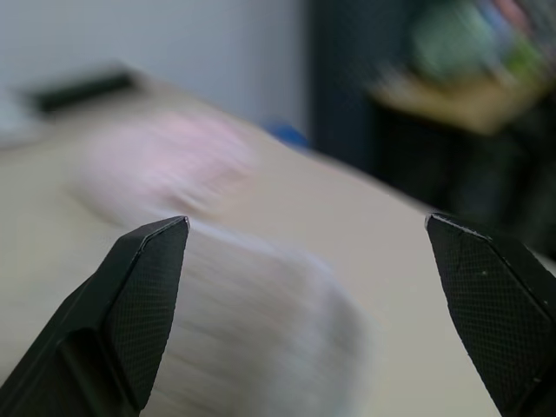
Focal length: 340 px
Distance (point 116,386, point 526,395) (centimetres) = 7.5
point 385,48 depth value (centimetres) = 83.0
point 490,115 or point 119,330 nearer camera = point 119,330
